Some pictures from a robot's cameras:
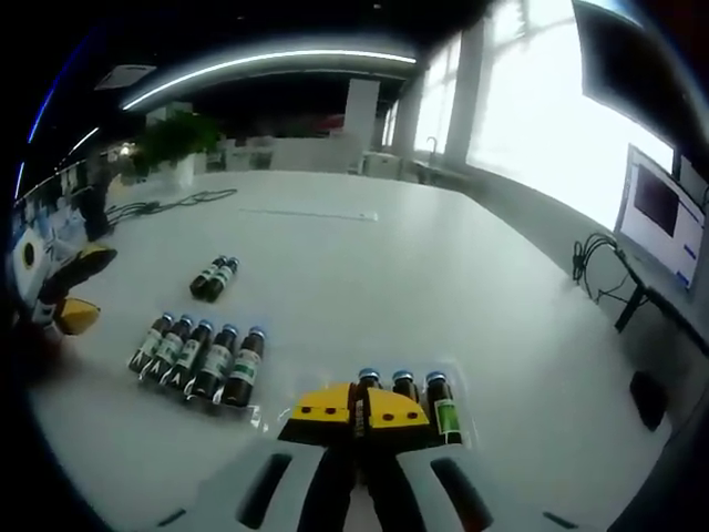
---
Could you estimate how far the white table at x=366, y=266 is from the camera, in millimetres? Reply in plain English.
311 millimetres or so.
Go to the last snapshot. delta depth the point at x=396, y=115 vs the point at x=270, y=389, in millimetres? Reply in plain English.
4119 millimetres farther.
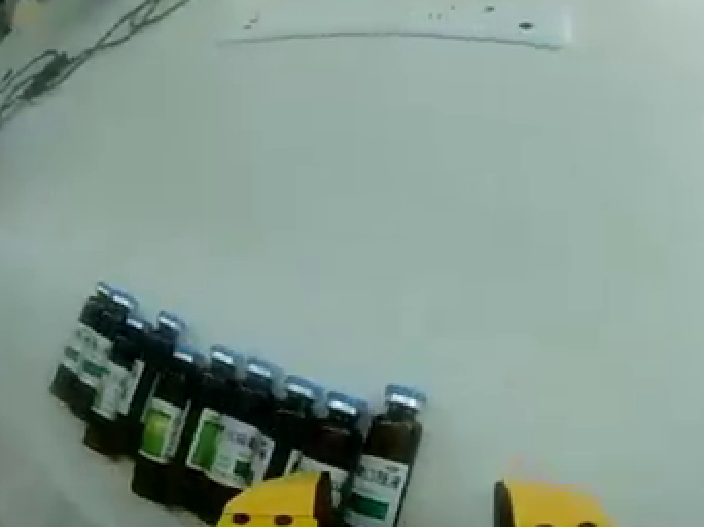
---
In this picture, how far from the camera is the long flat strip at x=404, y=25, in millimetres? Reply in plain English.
It's 272 millimetres away.
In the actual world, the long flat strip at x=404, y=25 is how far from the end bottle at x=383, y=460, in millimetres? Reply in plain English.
I get 272 millimetres.
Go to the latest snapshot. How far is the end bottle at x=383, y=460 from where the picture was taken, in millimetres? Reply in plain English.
The end bottle at x=383, y=460 sits about 133 millimetres away.
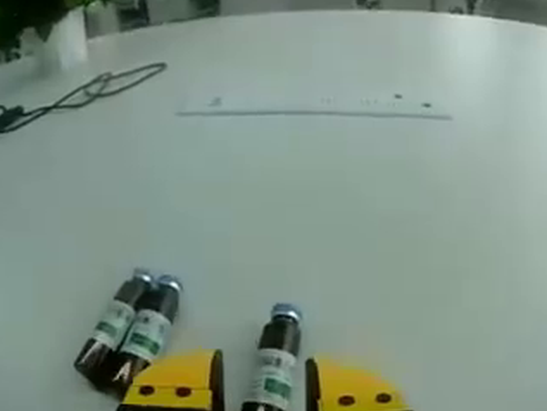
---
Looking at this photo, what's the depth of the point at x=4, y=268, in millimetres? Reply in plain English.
Close to 218 millimetres.
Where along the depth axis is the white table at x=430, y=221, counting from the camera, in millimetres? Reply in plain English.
216 millimetres from the camera.
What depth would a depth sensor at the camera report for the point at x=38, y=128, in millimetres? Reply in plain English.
It's roughly 429 millimetres from the lens.
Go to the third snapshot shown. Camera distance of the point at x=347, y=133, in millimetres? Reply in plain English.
The point at x=347, y=133 sits about 314 millimetres away.
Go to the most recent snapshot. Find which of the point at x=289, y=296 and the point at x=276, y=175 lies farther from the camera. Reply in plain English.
The point at x=276, y=175, it's more distant.
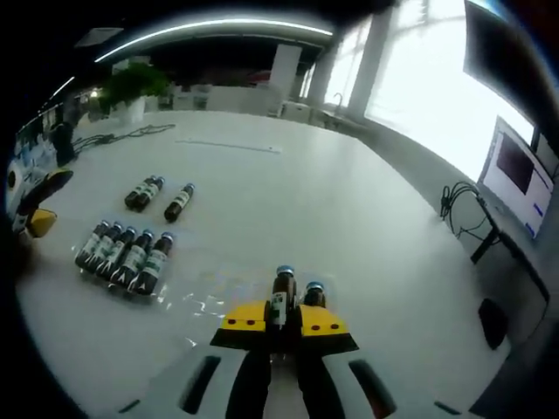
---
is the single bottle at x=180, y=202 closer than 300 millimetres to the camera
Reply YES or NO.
YES
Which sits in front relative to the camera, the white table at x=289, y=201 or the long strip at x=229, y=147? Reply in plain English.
Pretty sure it's the white table.
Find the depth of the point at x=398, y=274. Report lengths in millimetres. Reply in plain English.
Roughly 199 millimetres from the viewpoint.
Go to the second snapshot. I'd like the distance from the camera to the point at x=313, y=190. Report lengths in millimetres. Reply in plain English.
Depth: 215 millimetres.
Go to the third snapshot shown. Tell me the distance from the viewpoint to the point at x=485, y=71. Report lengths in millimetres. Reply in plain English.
The depth is 416 millimetres.
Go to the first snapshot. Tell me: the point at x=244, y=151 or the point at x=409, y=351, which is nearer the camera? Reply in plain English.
Should be the point at x=409, y=351.
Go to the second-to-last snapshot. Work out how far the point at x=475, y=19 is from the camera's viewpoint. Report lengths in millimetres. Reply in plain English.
Close to 700 millimetres.
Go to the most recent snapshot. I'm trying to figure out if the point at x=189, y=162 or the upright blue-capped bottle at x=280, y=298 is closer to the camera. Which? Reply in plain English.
The upright blue-capped bottle at x=280, y=298 is closer to the camera.
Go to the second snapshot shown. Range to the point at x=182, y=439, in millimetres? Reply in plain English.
153 millimetres.
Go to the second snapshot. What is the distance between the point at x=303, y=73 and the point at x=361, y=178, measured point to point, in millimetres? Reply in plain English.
The distance is about 110 millimetres.
